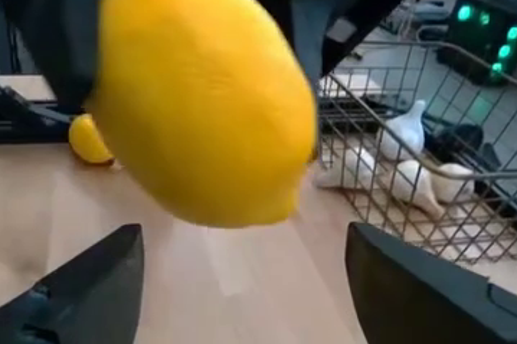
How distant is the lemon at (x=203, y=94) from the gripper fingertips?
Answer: about 40 millimetres
